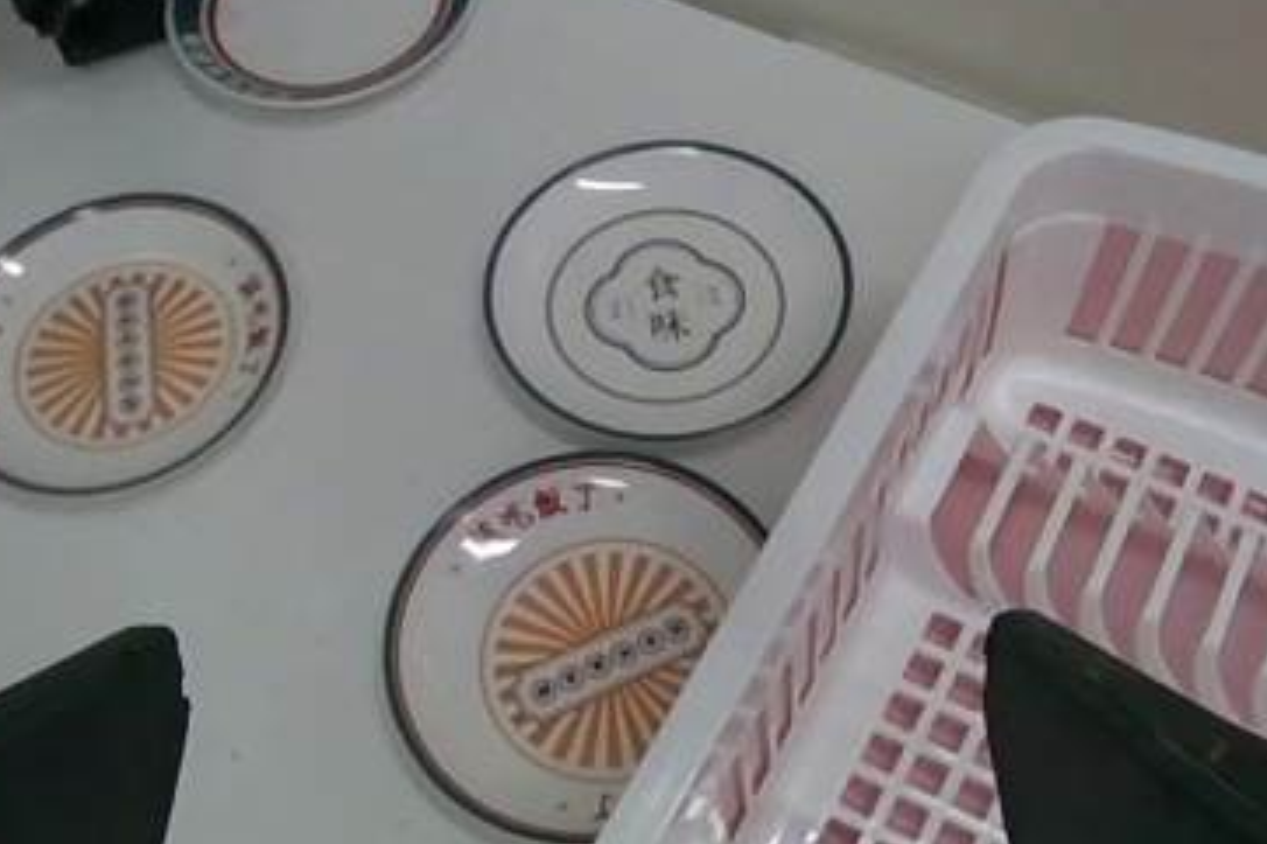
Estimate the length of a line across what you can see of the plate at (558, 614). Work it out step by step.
True span ≈ 16.9 cm
Opposite edges: (451, 792), (639, 459)
Span in the image = √((639 − 451)² + (792 − 459)²) = 382 px
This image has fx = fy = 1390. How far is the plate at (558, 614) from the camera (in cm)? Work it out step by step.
Depth = focal length × true span ÷ span in the image = 1390 × 16.9 ÷ 382 = 61.5 cm
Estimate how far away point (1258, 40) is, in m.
0.631
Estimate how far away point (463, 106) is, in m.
0.759
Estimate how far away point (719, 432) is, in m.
0.647
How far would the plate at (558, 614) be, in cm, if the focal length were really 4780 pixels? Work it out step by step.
Depth = focal length × true span ÷ span in the image = 4780 × 16.9 ÷ 382 = 211.5 cm
